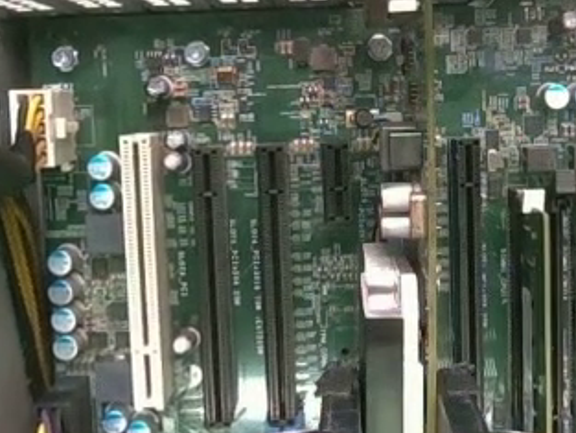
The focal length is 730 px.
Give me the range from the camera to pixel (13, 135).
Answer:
20.9 centimetres
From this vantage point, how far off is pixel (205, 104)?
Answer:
23.4 centimetres
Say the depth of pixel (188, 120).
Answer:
23.4 centimetres
